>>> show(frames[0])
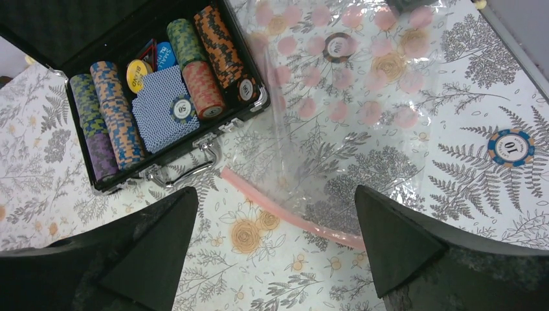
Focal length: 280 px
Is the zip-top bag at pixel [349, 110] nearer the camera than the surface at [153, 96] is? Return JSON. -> {"result": true}
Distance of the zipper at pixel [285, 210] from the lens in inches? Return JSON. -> {"result_in": 14.1}
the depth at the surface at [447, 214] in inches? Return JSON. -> {"result_in": 12.0}
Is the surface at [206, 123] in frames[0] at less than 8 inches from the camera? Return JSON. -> {"result": false}
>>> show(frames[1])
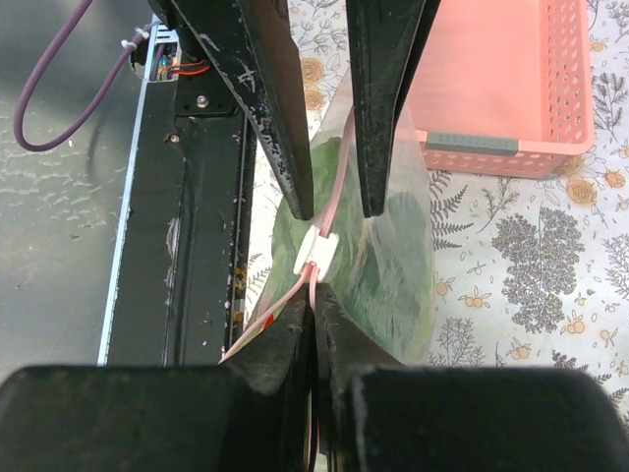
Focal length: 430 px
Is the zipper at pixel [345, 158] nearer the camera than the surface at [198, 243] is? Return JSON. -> {"result": true}
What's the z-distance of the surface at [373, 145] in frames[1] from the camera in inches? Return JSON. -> {"result_in": 4.4}
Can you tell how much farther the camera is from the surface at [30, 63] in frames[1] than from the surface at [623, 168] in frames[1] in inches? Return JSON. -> {"result_in": 3.9}
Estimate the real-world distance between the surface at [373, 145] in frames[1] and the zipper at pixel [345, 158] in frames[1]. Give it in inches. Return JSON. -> {"result_in": 1.3}
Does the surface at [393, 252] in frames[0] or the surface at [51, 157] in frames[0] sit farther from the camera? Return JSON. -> {"result": "surface at [51, 157] in frames[0]"}
